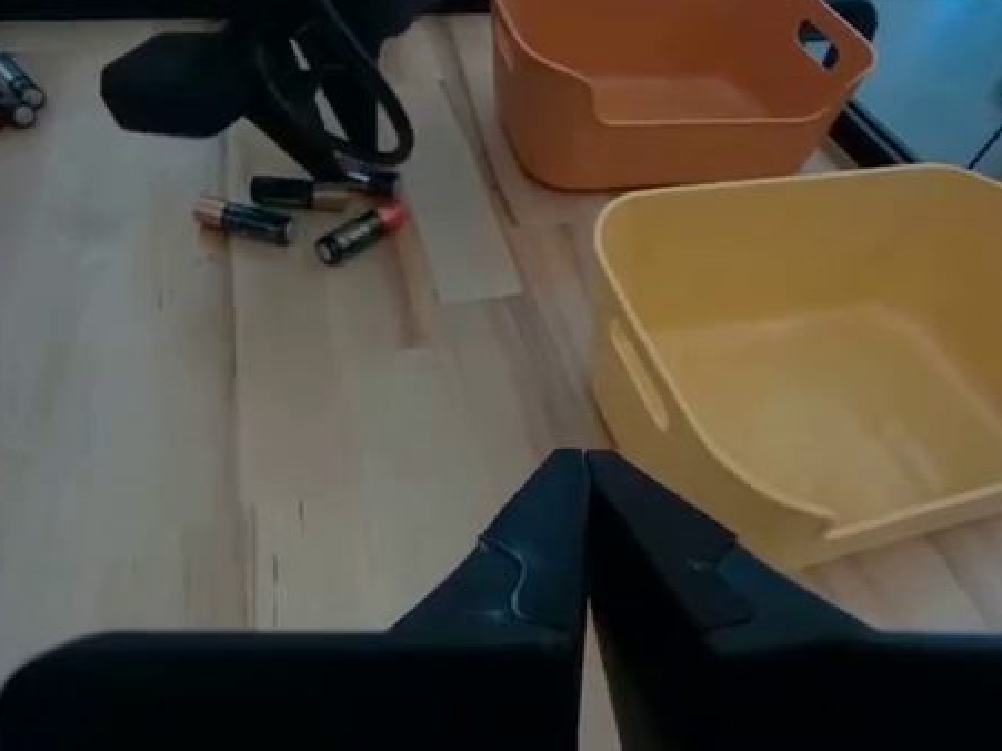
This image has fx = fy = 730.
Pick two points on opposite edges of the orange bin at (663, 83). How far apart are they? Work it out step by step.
Physical size ≈ 20.8 cm
Edges: (496, 73), (867, 73)
Apparent size = 867 - 496 = 371 px
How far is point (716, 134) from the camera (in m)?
0.390
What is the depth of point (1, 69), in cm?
40.6
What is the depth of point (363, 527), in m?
0.260
